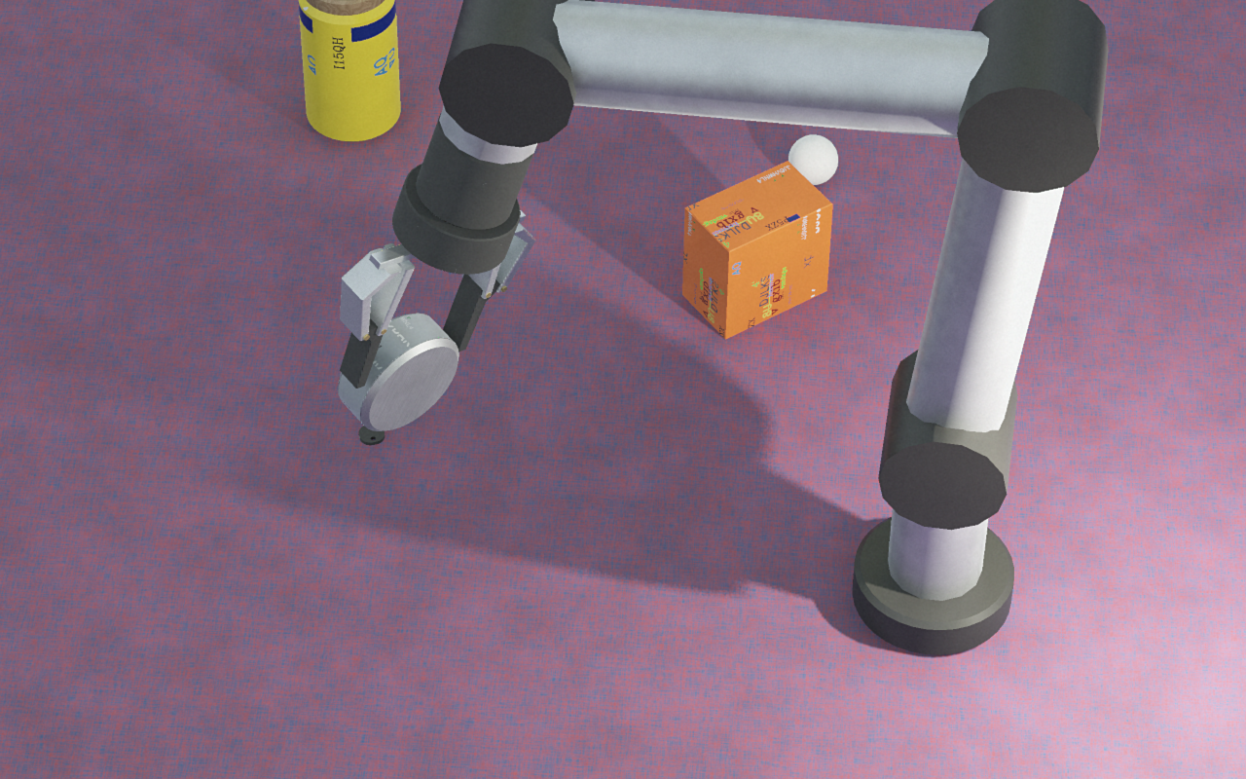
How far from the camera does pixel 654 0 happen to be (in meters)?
3.085

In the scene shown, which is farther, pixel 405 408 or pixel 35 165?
pixel 35 165

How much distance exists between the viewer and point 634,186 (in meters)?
2.926

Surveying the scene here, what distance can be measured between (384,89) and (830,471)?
1.658ft

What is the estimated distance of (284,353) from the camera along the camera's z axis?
9.159 ft

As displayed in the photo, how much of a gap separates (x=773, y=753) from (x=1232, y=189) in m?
0.691

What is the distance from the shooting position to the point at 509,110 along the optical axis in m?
2.331

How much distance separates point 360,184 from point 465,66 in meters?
0.626

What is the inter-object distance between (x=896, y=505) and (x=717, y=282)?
0.344m

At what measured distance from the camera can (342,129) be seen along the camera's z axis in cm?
294.2

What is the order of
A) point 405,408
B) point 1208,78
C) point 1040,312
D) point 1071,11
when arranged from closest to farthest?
point 1071,11
point 405,408
point 1040,312
point 1208,78

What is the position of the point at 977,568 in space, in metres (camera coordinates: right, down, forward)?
(0.250, 0.126, 2.577)

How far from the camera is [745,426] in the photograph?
274.4 centimetres

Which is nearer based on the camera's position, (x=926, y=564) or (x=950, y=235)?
(x=950, y=235)

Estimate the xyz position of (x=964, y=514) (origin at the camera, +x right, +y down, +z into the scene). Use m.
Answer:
(0.232, 0.085, 2.491)

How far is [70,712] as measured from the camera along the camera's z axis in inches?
100.30

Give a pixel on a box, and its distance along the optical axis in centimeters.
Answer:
(756,249), 275.7 centimeters

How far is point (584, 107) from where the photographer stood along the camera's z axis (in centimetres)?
299.1

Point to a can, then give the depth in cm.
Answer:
(403, 374), 251.2 cm
